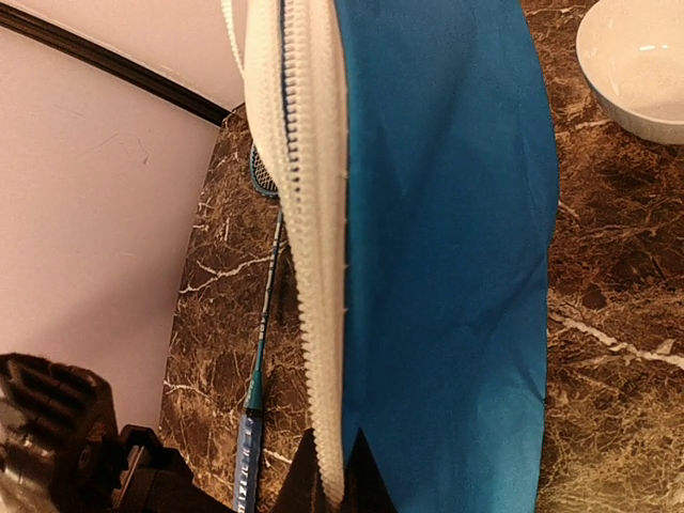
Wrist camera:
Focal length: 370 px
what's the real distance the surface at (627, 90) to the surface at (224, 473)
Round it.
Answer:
22 in
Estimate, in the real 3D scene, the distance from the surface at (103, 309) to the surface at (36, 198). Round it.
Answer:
9 in
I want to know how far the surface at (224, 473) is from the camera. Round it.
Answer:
15 in
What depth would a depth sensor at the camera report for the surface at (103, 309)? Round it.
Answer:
21 in
